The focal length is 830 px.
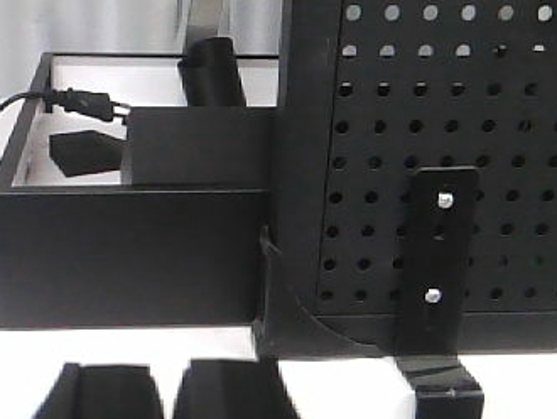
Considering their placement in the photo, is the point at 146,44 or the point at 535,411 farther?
the point at 146,44

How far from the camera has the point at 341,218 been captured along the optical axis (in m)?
0.38

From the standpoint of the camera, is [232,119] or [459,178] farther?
[232,119]

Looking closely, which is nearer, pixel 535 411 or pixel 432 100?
pixel 432 100

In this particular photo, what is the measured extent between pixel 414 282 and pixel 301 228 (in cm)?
5.9

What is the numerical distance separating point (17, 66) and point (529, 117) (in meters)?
0.81

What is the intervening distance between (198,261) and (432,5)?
0.16 meters

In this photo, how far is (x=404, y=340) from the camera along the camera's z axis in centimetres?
39.8

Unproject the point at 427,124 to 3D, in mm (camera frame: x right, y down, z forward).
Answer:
(63, -36, 368)

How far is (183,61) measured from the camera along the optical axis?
727mm

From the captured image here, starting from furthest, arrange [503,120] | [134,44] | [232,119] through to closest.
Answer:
1. [134,44]
2. [232,119]
3. [503,120]

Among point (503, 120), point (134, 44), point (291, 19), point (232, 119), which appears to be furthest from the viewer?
point (134, 44)

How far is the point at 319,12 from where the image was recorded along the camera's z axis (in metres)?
0.34

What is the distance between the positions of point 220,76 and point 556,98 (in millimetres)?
354

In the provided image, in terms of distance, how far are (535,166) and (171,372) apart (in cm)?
18.5

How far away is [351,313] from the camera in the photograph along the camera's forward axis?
392 mm

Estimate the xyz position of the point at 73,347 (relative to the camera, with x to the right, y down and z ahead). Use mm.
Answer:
(-98, 67, 393)

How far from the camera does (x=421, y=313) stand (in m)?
0.40

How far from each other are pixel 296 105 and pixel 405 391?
13.7 cm

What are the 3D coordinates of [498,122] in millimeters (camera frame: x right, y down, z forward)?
(93, -37, 373)

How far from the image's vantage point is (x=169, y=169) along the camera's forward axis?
39.9 cm

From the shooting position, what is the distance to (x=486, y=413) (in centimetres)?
39.1

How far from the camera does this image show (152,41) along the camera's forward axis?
1.06 meters
